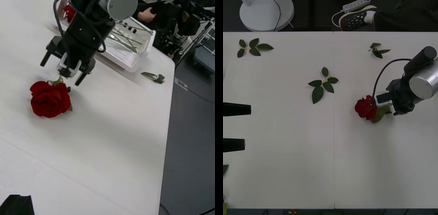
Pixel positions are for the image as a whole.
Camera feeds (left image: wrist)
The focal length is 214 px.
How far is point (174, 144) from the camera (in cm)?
190.0
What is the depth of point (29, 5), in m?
0.794
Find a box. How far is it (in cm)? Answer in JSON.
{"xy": [128, 48], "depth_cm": 94.2}
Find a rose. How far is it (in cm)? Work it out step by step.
Location: (50, 99)
Edge pixels: (47, 81), (52, 118)
Size in the image = √((52 - 47)² + (118 - 81)²) = 37 px
True size ≈ 8.5 cm
Depth = focal length · true size / size in the image = 214 · 8.5 / 37 = 49.2 cm
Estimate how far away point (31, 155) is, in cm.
41.3
